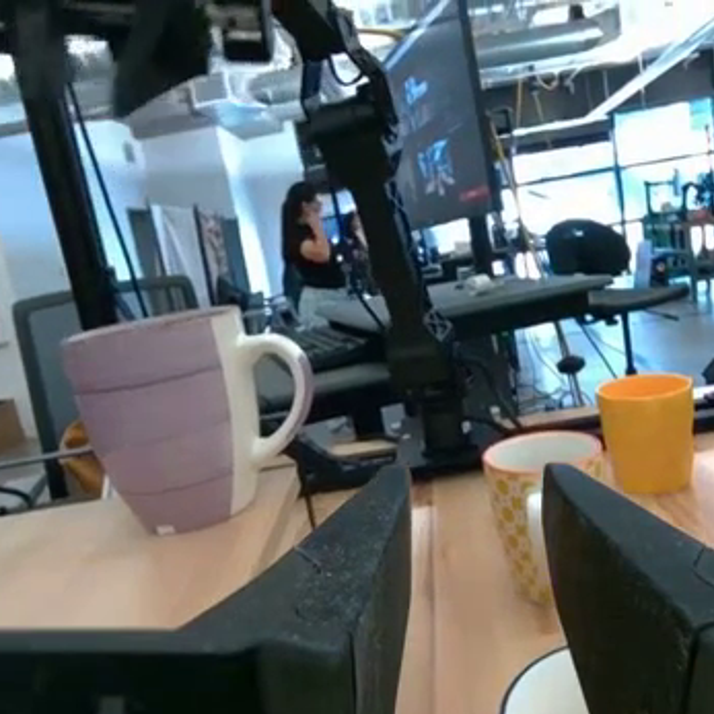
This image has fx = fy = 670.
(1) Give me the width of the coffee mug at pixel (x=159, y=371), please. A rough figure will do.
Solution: 11cm
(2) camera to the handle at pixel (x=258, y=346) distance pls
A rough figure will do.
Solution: 33cm
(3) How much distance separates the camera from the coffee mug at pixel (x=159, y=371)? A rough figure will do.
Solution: 31cm
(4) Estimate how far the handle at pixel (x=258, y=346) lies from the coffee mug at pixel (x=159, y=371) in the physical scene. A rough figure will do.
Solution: 5cm
